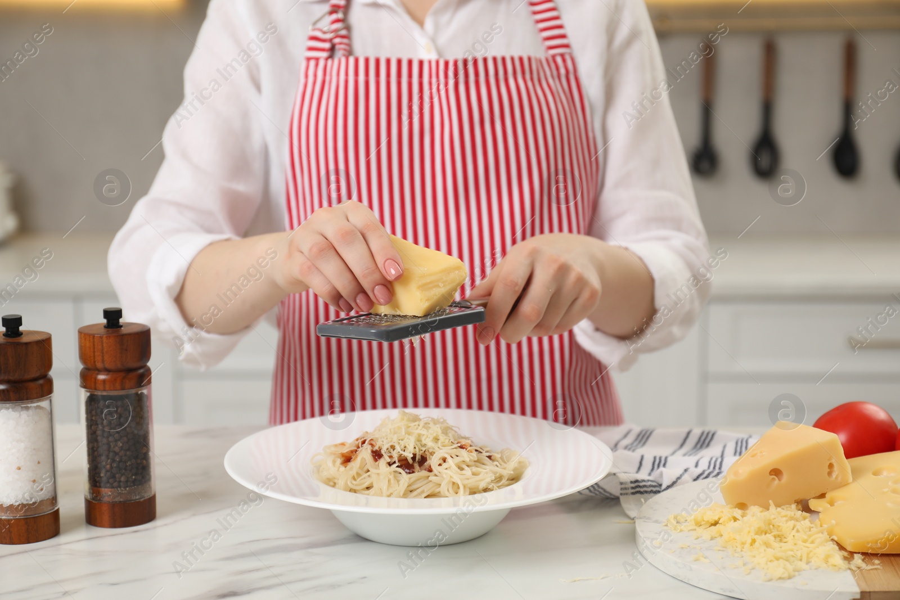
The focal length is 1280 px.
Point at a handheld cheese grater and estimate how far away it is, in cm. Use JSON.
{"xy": [403, 323], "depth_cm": 86.3}
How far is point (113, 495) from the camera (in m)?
0.915
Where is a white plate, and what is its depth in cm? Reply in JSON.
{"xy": [419, 517], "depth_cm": 85.0}
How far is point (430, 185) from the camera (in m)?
1.176
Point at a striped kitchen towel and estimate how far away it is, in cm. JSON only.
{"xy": [662, 460], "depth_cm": 100.2}
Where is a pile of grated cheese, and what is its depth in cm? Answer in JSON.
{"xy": [768, 539], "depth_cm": 84.5}
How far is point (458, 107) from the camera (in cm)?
117.3
